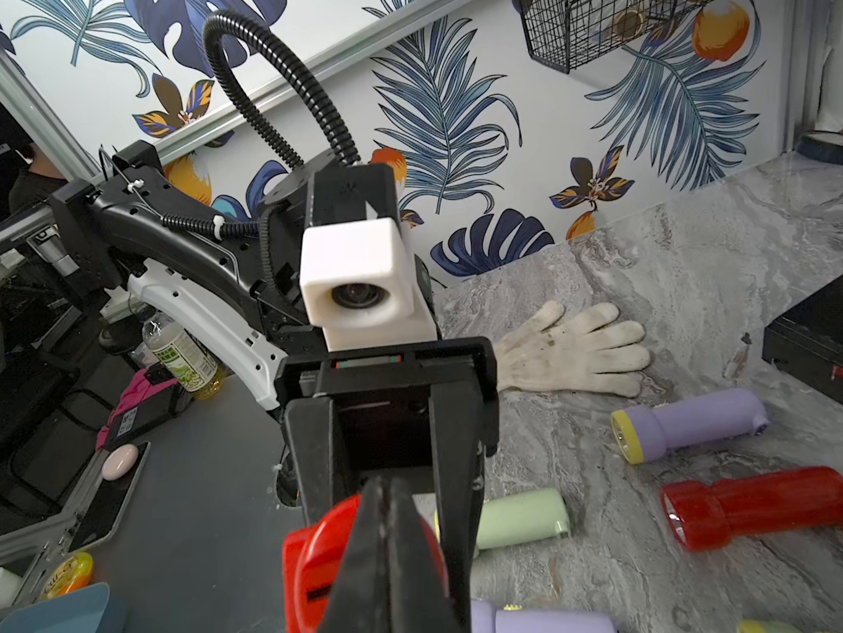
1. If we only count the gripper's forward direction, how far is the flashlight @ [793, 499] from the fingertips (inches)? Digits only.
5.8
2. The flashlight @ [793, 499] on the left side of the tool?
No
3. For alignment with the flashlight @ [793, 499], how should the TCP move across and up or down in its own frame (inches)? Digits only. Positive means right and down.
[11.9, 7.7]
